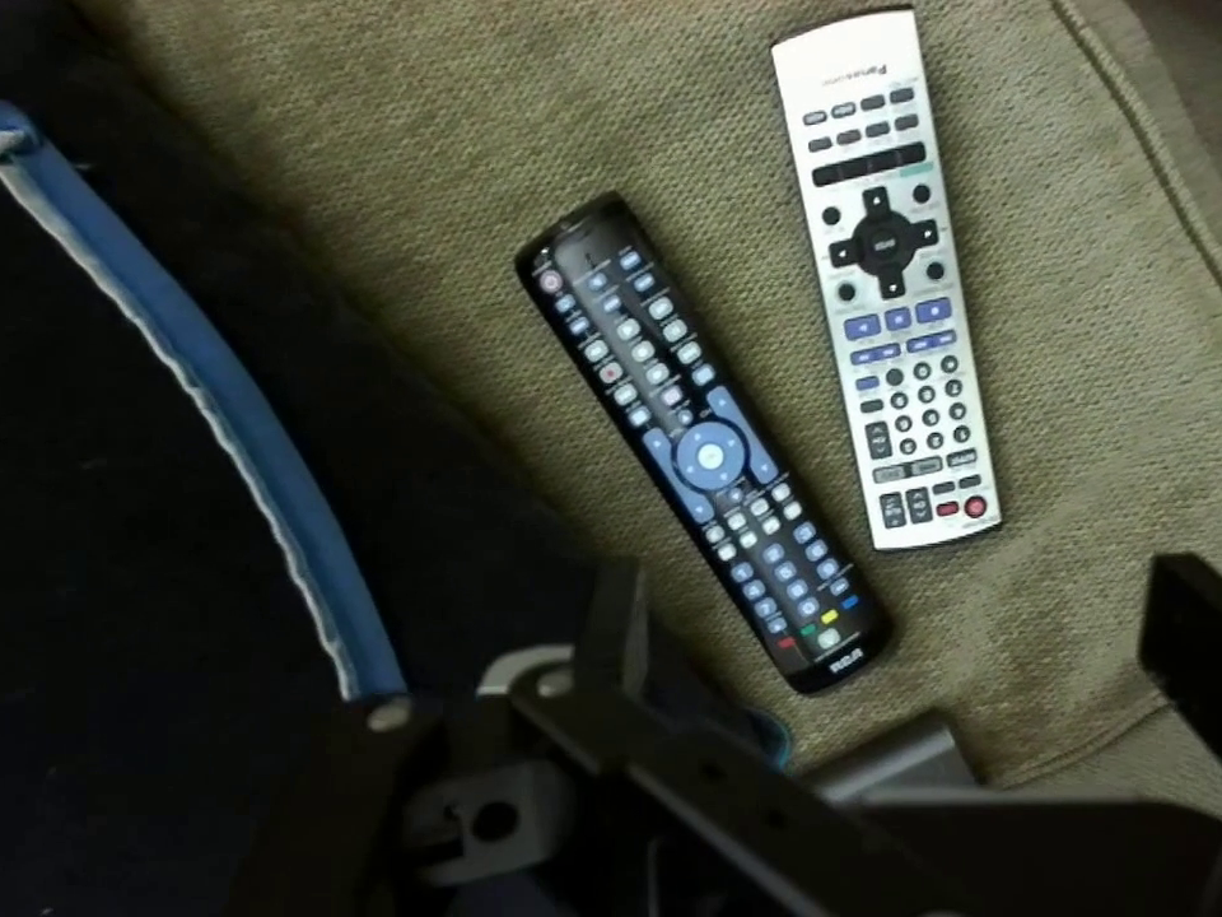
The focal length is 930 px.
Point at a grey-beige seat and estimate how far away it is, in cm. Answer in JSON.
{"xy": [1114, 381], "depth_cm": 35.9}
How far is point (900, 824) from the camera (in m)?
0.092
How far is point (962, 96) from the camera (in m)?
0.346
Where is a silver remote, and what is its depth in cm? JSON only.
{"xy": [891, 280], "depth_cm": 33.6}
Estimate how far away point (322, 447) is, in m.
0.263
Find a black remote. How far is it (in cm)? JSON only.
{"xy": [707, 451], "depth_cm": 34.1}
